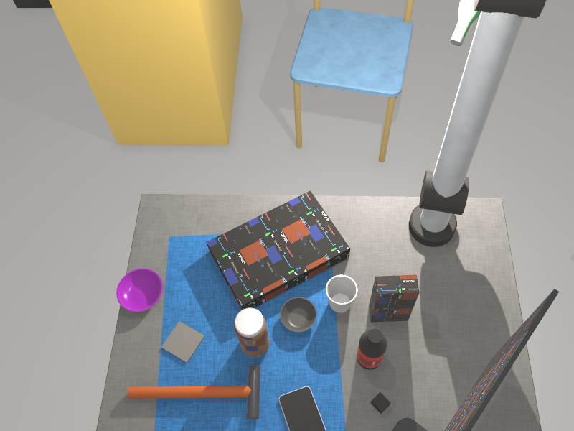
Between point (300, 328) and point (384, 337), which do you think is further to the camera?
point (300, 328)

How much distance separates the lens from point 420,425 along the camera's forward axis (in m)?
1.235

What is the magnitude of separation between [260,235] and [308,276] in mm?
153

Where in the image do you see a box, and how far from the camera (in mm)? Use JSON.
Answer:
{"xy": [278, 251], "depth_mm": 1407}

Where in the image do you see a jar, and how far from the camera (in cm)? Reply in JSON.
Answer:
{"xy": [252, 332], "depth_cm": 120.5}

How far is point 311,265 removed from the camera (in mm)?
1385

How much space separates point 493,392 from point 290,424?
0.538 metres

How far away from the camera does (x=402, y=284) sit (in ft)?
4.017

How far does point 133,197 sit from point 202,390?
4.820 feet

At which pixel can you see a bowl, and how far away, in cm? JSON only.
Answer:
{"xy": [298, 314], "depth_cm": 137.4}

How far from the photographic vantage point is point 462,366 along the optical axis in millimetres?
1302

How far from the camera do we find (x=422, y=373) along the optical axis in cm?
129.8

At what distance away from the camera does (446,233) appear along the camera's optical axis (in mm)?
1431

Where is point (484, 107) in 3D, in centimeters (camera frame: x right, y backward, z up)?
(36.3, -107.4, 19.8)

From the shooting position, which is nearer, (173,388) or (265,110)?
(173,388)

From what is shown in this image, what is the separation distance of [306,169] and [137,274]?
1.317 meters

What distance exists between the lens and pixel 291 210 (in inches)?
57.56

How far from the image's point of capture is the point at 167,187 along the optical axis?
259.6 cm

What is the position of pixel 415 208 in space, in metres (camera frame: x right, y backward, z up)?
(0.322, -1.472, 0.017)

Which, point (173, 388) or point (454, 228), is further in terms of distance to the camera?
point (454, 228)
